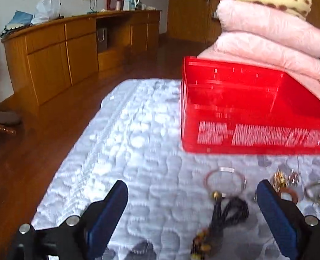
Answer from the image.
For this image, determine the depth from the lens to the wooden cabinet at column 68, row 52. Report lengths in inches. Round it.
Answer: 54 inches
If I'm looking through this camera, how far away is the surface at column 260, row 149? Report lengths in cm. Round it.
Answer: 23 centimeters
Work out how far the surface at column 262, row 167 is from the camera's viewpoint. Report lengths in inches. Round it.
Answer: 9 inches
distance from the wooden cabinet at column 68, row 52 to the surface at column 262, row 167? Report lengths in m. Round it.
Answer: 1.63 meters
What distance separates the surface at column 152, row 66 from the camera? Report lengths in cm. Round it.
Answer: 209 centimeters
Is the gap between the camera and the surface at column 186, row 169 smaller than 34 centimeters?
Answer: yes
